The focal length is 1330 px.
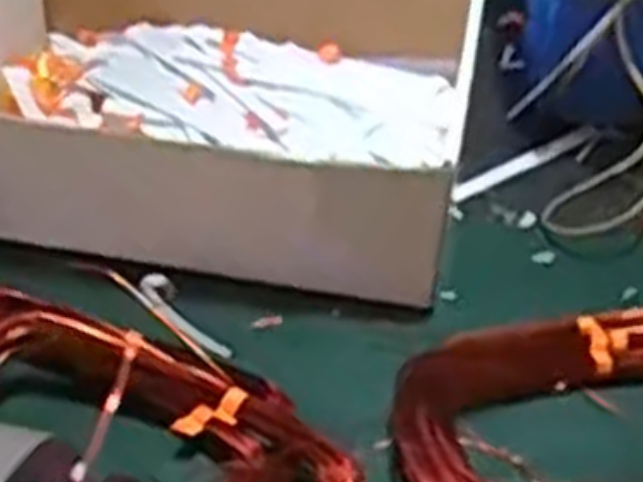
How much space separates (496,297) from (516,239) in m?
0.04

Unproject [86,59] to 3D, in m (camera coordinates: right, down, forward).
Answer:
(-0.123, -0.095, 0.690)

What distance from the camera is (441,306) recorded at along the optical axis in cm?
60.3

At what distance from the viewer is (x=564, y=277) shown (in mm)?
620

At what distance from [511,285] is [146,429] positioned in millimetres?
188

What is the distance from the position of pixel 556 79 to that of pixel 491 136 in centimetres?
4.5

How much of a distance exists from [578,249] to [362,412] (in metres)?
0.15

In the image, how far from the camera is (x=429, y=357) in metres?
0.56

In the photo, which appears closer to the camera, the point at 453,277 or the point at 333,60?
the point at 453,277

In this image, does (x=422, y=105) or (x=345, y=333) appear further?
(x=422, y=105)

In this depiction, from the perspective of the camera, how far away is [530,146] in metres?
0.69

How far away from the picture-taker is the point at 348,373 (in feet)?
1.86

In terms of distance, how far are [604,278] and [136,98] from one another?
244 mm

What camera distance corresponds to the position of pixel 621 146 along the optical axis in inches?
27.68

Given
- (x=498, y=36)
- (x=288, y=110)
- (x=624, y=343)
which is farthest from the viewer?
(x=498, y=36)

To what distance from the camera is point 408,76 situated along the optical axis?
0.71m

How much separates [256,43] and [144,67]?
0.06 metres

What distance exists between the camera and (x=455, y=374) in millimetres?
558

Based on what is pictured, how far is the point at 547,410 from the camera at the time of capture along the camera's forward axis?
1.799ft

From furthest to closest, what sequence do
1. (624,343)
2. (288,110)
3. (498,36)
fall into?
1. (498,36)
2. (288,110)
3. (624,343)

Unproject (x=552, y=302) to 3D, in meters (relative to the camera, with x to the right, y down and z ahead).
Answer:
(0.103, 0.028, 0.605)

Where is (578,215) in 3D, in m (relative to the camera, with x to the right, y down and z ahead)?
(0.124, -0.012, 0.654)

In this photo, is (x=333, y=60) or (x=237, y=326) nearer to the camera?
(x=237, y=326)
